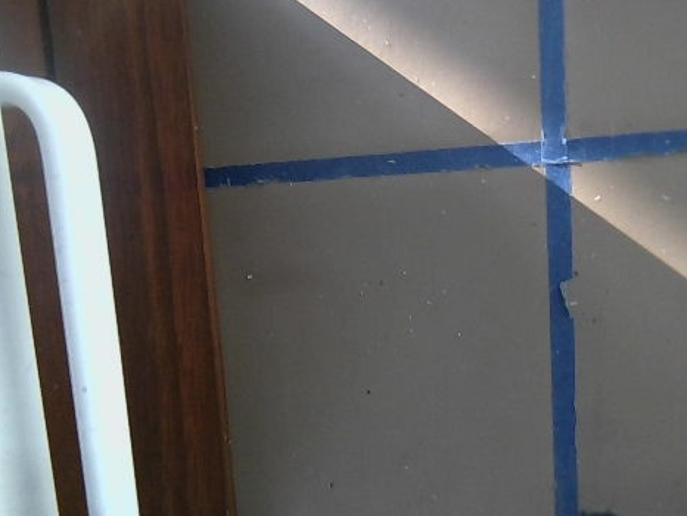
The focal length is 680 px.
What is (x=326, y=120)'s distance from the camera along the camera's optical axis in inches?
12.15

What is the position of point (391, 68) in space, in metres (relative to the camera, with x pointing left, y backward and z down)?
(-0.021, -0.300, -0.082)

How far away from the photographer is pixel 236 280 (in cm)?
32.6

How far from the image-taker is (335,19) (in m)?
0.30

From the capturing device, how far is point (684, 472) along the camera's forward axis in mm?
294

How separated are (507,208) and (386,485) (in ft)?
0.46

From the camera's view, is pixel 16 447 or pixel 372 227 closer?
pixel 16 447

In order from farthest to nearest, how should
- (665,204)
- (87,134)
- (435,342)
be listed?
(435,342), (665,204), (87,134)

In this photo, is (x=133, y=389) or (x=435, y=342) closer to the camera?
(x=133, y=389)

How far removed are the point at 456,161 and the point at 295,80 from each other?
0.263 ft

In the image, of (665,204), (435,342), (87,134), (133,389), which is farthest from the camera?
(435,342)

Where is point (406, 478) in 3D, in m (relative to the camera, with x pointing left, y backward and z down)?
(-0.029, -0.320, 0.104)

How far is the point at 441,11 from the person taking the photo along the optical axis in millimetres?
293

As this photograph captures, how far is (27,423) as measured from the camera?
0.589 ft

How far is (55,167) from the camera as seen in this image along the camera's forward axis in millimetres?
157

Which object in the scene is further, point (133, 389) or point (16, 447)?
point (133, 389)

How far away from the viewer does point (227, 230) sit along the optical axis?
12.77 inches

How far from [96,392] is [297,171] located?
0.566ft

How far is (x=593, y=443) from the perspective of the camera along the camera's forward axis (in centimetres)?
30.0

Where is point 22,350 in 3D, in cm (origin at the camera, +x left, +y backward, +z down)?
(8.6, -18.0, 2.5)

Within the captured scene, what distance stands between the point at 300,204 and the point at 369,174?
0.04m

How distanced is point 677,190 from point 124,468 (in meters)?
0.23

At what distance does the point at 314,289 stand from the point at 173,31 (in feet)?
0.42
